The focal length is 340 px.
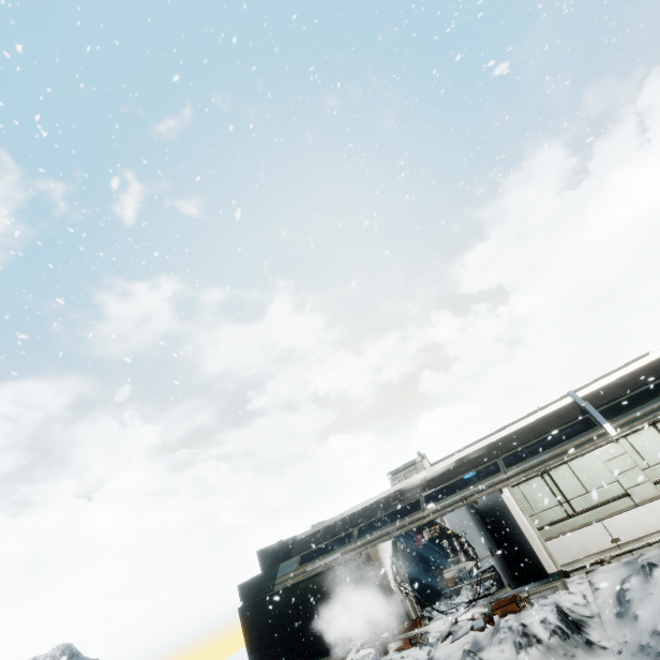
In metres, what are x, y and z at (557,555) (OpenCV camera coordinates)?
(7.30, 7.25, 10.78)

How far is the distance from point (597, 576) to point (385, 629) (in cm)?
749

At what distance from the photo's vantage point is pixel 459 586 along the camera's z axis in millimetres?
15863

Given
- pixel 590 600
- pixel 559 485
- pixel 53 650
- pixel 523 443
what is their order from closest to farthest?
pixel 590 600 → pixel 559 485 → pixel 523 443 → pixel 53 650

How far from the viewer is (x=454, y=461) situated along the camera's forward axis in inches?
618

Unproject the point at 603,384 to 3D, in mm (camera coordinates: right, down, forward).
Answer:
(11072, 2224, 13665)

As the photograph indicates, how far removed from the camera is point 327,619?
14221 millimetres

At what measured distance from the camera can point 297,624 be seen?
1488cm

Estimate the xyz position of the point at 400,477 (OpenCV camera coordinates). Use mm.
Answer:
(4089, 8584, 19684)

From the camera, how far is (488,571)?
52.1ft

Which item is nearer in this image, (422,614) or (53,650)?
(422,614)

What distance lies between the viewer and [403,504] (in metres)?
14.8

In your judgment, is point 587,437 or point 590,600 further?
point 587,437

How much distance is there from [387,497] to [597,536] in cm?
863

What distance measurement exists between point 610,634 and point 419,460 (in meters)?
11.6

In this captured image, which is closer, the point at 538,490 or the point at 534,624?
the point at 534,624

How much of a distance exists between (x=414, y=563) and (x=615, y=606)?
1489cm

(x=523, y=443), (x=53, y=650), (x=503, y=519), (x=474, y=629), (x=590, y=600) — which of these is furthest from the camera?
(x=53, y=650)

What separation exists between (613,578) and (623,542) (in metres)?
1.23

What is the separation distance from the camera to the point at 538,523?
36.9ft

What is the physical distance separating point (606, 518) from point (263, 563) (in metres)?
16.8

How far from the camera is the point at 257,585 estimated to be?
17269 mm

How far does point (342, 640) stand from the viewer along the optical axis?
13.7 metres
